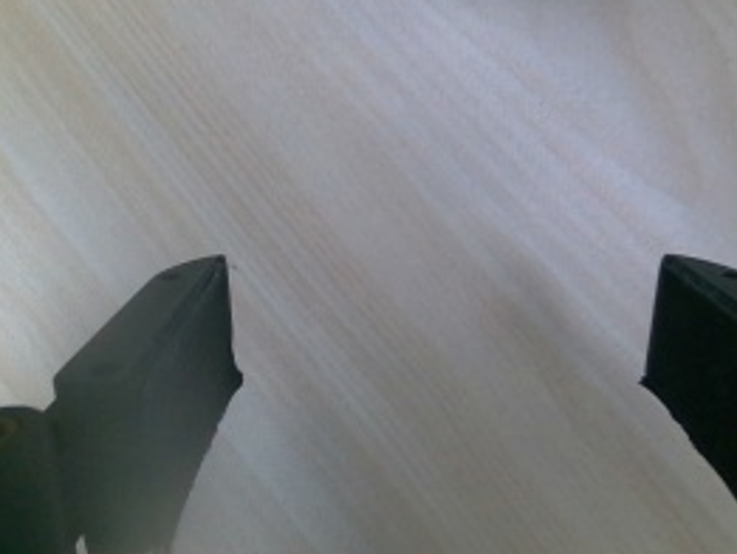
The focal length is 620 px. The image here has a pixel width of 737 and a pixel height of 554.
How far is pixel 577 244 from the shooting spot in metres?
0.152

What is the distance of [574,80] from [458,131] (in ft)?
0.102

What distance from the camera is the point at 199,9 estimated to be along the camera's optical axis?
158 millimetres

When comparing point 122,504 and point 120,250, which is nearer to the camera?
point 122,504

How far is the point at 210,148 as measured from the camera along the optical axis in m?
0.160

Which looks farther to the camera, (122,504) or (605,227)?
(605,227)

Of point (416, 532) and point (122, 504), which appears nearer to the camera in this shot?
point (122, 504)

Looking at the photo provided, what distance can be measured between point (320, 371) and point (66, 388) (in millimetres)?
98

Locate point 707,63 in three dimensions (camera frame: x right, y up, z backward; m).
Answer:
(0.083, 0.052, -0.145)

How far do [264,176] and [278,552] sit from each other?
0.327 feet

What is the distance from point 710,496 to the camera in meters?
0.154

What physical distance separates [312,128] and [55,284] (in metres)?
0.081

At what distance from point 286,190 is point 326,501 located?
3.24 inches

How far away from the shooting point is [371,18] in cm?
15.3

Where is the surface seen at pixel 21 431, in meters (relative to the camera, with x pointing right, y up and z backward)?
(-0.036, -0.016, -0.065)

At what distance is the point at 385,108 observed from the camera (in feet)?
0.508

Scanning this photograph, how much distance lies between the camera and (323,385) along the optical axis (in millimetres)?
162

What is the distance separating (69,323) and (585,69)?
150 mm

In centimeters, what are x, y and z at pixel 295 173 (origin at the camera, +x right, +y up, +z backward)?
(-1.9, 2.7, -15.8)

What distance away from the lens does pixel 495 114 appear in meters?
0.152

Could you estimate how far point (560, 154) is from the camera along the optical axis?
0.496 feet
